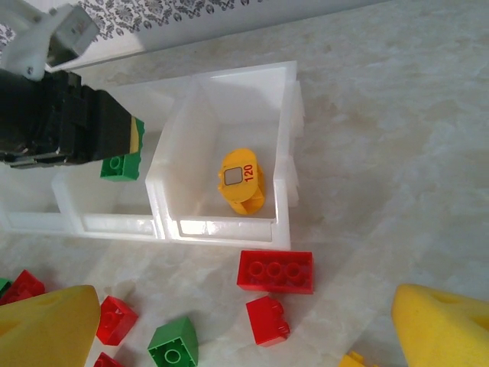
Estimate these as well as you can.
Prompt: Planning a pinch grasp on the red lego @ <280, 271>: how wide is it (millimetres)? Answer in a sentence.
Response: The span of the red lego @ <280, 271> from edge to edge is 34 millimetres.

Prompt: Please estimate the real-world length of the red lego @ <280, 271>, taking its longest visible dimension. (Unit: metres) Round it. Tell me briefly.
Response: The length of the red lego @ <280, 271> is about 0.06 metres.

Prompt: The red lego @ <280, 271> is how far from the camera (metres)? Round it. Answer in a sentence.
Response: The camera is separated from the red lego @ <280, 271> by 0.26 metres.

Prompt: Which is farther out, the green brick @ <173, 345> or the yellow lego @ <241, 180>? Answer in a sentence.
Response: Between the yellow lego @ <241, 180> and the green brick @ <173, 345>, the one that lies farther from the camera is the yellow lego.

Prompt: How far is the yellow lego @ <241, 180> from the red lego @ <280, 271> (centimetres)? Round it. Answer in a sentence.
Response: The 3D distance between the yellow lego @ <241, 180> and the red lego @ <280, 271> comes to 10 centimetres.

